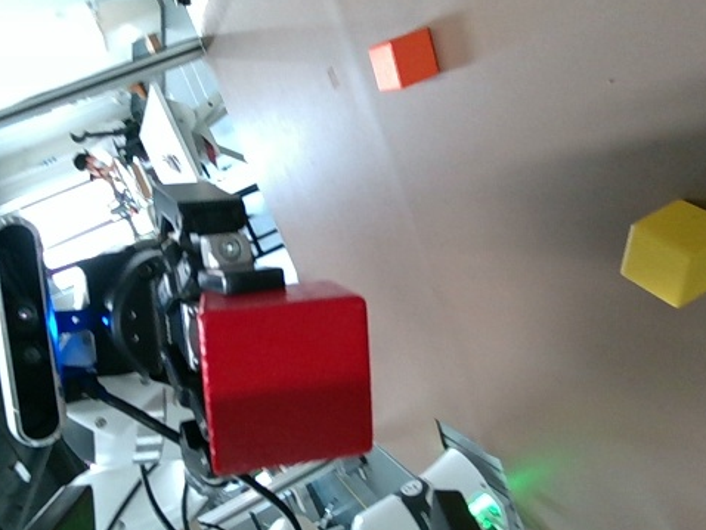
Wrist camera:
Teleop check: in the wrist view, should I jog up or down to line up with the red block at 284,352, and how far in centimeters? A rough figure will do. Tell me briefly. -> Roughly 3 cm up.
Where do I need to move, side to side and up and down, to be pointing at the yellow cube in centimeters? A rough figure will do. Answer in a sentence. -> You'd go 26 cm right and 6 cm up.
Along the tool's pointing axis, how far past the tip is the yellow cube in centimeters? A rough figure will do. Answer in a sentence. -> The yellow cube is 22 cm ahead.
What is the projected distance from the fingertips to the red block at 284,352 along the approach direction in centimeters? A rough figure will do. Tell me briefly. -> The red block at 284,352: 5 cm.
